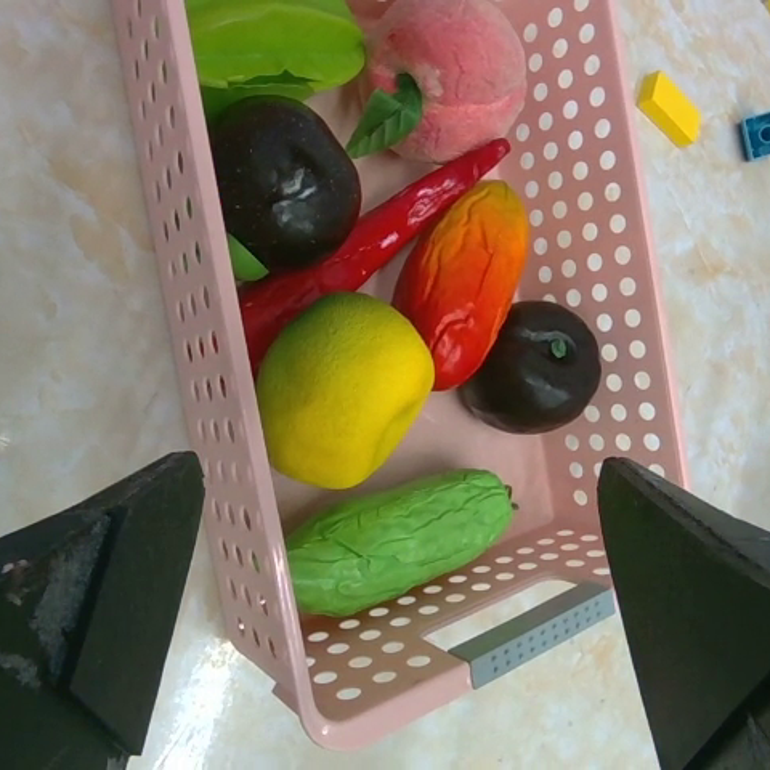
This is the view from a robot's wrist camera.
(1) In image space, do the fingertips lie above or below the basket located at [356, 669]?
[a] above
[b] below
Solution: [a]
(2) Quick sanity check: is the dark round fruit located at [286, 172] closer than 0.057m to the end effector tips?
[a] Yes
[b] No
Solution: [b]
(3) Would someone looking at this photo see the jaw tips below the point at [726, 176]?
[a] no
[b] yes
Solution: [b]
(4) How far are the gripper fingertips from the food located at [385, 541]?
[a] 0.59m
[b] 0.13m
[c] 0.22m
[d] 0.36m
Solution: [b]
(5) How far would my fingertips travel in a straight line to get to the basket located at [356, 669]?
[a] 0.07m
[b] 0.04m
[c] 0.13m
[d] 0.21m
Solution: [c]
